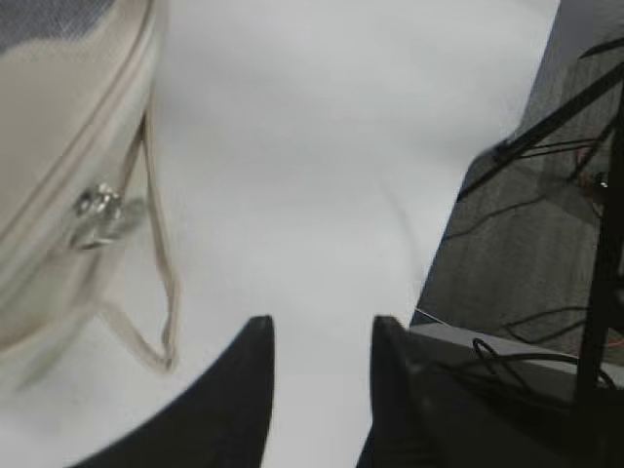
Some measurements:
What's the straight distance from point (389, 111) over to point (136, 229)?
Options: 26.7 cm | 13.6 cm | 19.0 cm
19.0 cm
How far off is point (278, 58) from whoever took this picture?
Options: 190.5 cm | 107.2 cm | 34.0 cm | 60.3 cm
34.0 cm
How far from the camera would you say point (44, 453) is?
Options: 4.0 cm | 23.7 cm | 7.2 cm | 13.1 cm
23.7 cm
